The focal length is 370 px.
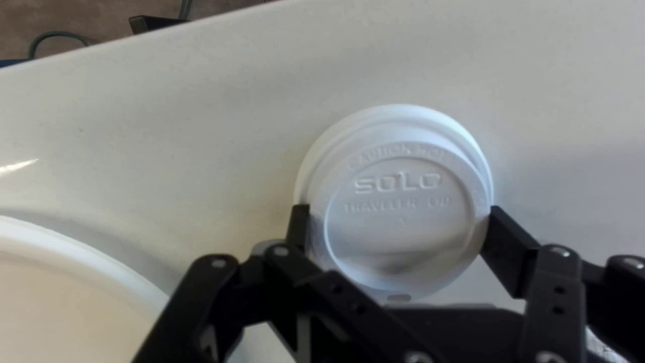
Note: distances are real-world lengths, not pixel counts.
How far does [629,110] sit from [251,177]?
16.4 cm

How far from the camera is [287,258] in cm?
11.5

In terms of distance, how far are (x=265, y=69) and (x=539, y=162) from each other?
0.126m

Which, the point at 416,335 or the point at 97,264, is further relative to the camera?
the point at 97,264

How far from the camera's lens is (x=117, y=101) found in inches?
5.96

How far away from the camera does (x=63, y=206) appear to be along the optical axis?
0.169 metres

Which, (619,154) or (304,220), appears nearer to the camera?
(304,220)

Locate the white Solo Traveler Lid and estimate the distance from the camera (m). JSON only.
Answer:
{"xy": [398, 201], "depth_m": 0.149}

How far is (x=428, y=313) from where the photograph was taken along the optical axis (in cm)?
9.4

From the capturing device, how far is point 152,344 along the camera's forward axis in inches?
3.21

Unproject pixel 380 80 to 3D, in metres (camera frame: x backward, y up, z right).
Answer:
(-0.150, 0.042, 0.022)

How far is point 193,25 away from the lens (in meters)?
0.141

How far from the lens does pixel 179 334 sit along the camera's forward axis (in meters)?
0.084

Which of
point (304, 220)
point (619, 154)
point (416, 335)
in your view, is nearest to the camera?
point (416, 335)

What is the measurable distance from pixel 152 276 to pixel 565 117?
0.665 ft

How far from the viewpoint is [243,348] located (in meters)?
0.200

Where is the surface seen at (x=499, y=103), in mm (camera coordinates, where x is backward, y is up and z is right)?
(-154, 33, 73)

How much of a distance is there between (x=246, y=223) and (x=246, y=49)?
0.253 ft
